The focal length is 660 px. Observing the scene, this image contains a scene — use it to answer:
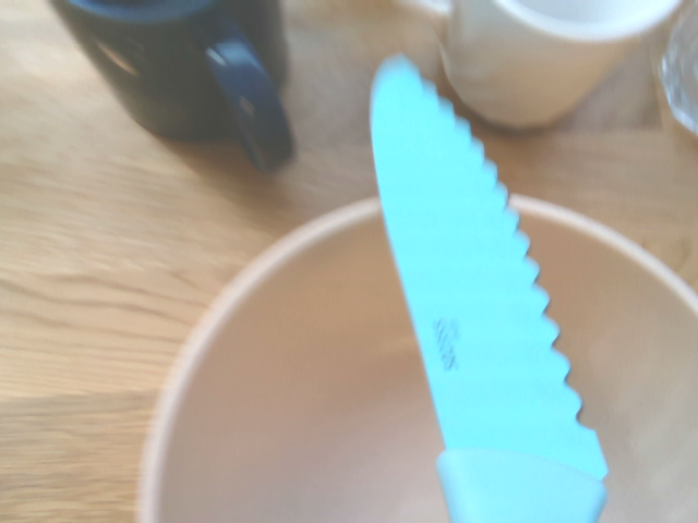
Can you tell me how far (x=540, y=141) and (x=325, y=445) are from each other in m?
0.19

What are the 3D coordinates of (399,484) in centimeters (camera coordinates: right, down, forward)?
(2.1, 10.0, 29.0)

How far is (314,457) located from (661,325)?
0.15 meters

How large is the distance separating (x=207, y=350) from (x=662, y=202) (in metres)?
0.25

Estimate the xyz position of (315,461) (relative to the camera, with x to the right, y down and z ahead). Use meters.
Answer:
(-0.015, 0.088, 0.283)

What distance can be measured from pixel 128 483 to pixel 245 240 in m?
0.12

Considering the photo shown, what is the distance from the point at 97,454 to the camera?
0.29 metres

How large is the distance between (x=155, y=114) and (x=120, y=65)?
4.4 cm

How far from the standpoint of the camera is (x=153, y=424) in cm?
29.2

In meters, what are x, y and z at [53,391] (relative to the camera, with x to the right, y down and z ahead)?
(-0.130, 0.060, 0.292)

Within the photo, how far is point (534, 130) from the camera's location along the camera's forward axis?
0.34 metres

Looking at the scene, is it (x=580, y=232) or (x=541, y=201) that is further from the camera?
(x=541, y=201)

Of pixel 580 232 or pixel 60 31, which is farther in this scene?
pixel 60 31

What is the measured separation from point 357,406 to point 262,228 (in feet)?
0.31

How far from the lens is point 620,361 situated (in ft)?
0.88

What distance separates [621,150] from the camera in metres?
0.35

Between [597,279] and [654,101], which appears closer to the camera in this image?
[597,279]

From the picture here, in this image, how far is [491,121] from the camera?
0.34 meters

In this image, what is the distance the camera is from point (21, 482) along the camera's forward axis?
28.3 centimetres

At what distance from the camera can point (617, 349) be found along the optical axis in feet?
0.88

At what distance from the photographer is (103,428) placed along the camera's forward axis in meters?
0.29
